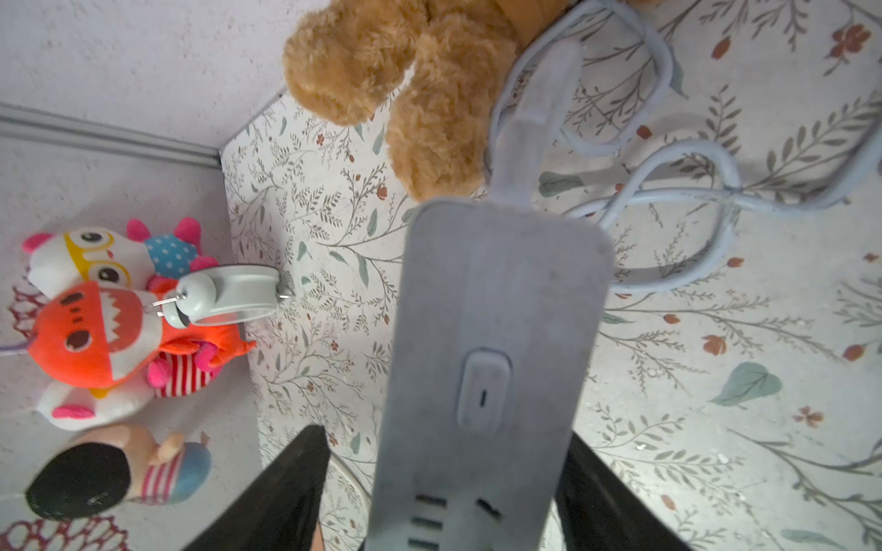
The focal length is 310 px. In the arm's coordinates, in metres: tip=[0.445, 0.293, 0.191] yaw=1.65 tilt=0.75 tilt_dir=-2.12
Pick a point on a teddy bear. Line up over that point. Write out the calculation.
Teddy bear: at (353, 47)
Spot straight below the gripper: (439, 445)
Error right in the image: about -0.118 m
Error up in the image: about 0.183 m
Image right, in the arm's axes = (cos(yaw), sin(yaw)) = (cos(1.65), sin(1.65)) = (-0.079, 0.997)
Image up, in the arm's axes = (-sin(yaw), cos(yaw)) = (-0.997, -0.079)
Move = error right * image right + error up * image up = -0.118 * (-0.079, 0.997) + 0.183 * (-0.997, -0.079) = (-0.173, -0.132) m
New position = tip + move = (0.445, 0.293) + (-0.173, -0.132) = (0.272, 0.161) m
Distance to move = sqrt((-0.173)^2 + (-0.132)^2) = 0.218 m
Lined up already (within 0.02 m)? 0.218 >= 0.02, so no
